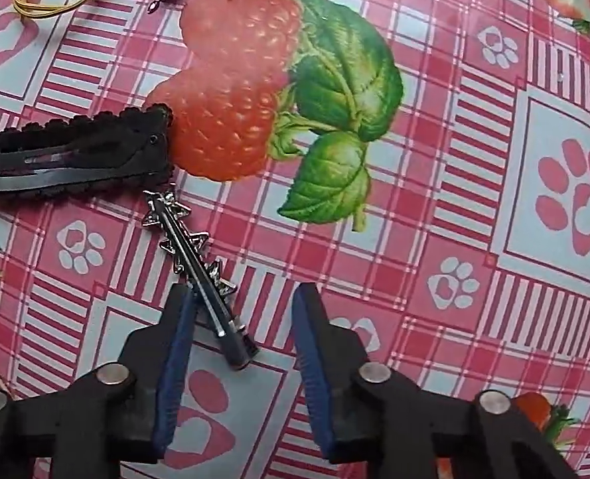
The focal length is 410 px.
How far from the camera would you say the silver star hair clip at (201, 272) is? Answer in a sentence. Seen from the camera, the silver star hair clip at (201, 272) lies at a depth of 12.9 centimeters.
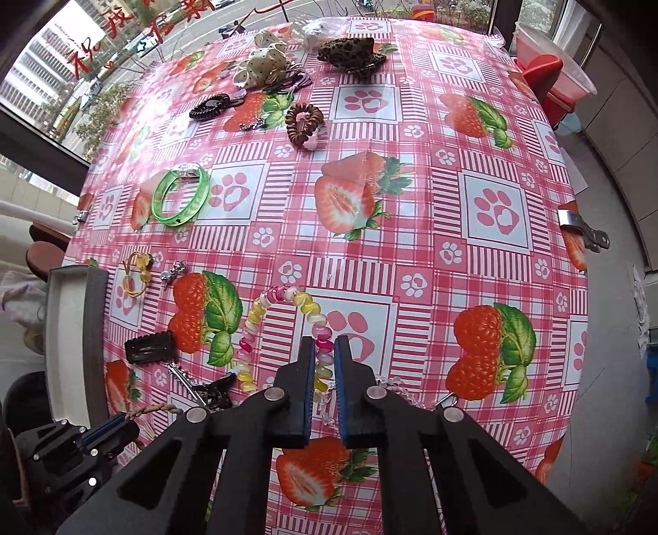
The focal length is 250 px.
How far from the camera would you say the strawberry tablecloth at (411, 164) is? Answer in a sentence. Seen from the camera, the strawberry tablecloth at (411, 164) lies at a depth of 20.3 centimeters.
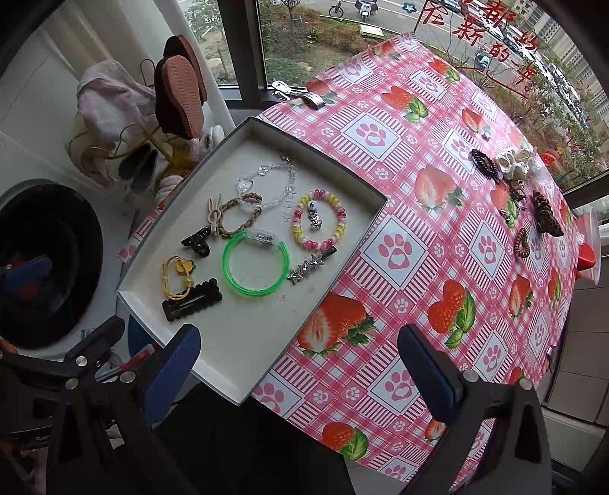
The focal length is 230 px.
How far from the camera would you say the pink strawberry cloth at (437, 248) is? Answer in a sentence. Seen from the camera, the pink strawberry cloth at (437, 248) lies at a depth of 28.3 centimeters.
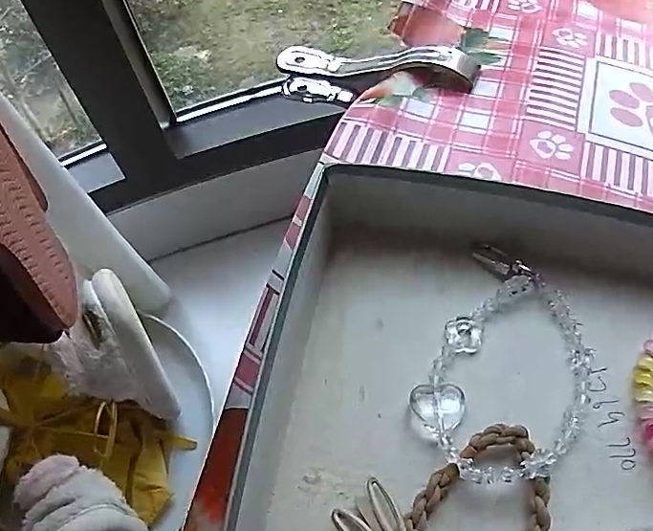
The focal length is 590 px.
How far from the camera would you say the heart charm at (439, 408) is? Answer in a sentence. Seen from the camera, the heart charm at (439, 408) lies at a depth of 19.4 centimeters.
